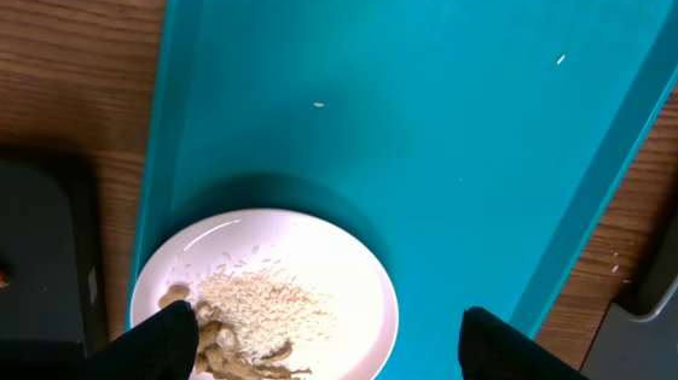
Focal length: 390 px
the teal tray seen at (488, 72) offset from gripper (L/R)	right by 9.9 cm
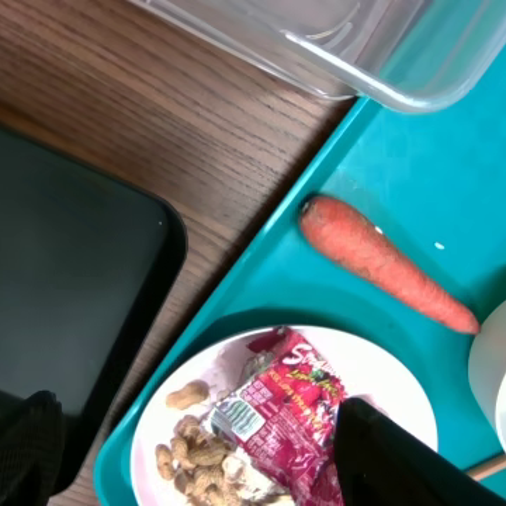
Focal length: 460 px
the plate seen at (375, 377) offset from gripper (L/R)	right by 10.4 cm
